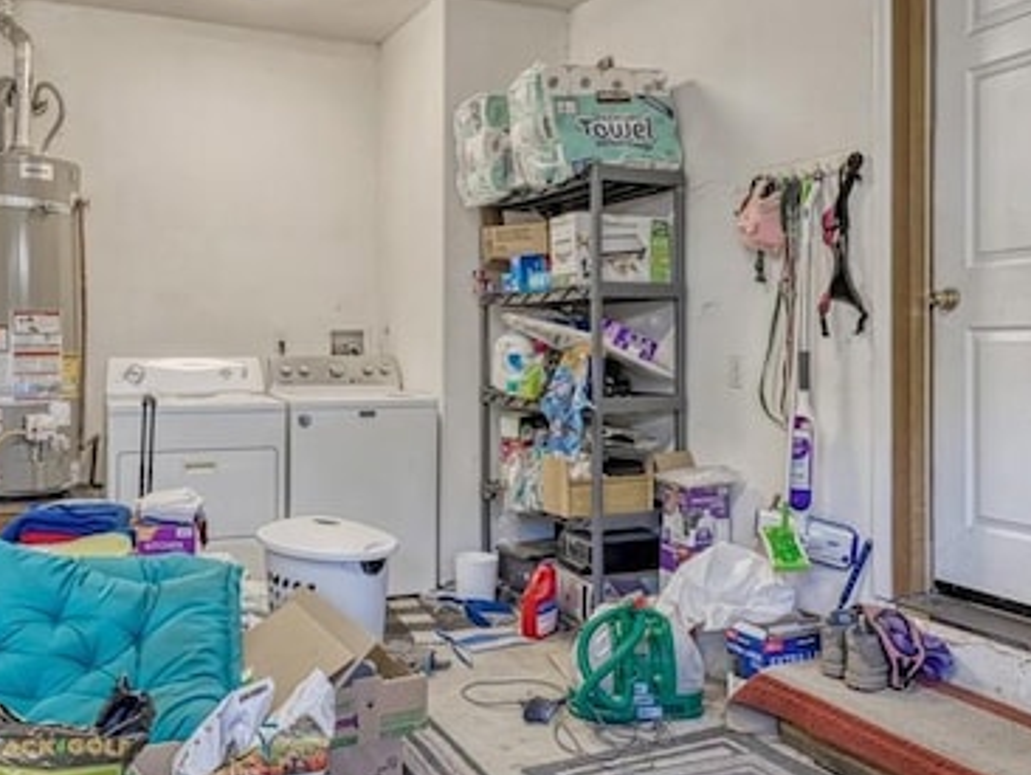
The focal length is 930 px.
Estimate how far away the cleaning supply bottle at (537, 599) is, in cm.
351.8
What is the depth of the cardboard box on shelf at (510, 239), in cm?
392.8
